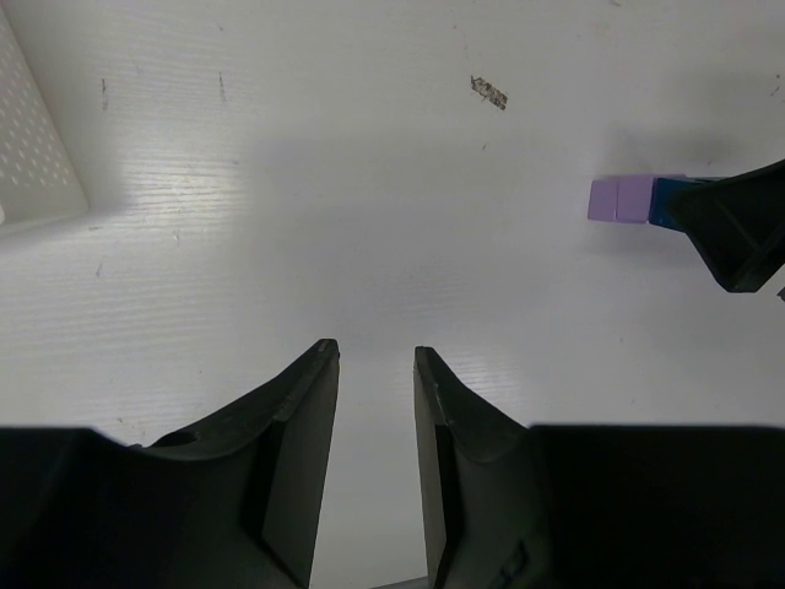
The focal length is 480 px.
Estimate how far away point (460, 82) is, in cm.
32.3
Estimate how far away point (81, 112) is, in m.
0.268
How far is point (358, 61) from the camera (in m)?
0.303
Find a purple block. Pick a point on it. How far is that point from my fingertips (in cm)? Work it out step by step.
Where the fingertips would meet: pixel (372, 353), depth ≈ 14.9 cm
Purple block: pixel (604, 195), depth ≈ 35.3 cm
Ahead = object depth - fingertip depth = 35.3 - 14.9 = 20.4 cm
Right of the fingertips ≈ 16.2 cm
Down from the fingertips ≈ -9.3 cm
Straight-line distance = sqrt(ahead^2 + right^2 + down^2) = sqrt(20.4^2 + 16.2^2 + (-9.3)^2) = 27.7 cm
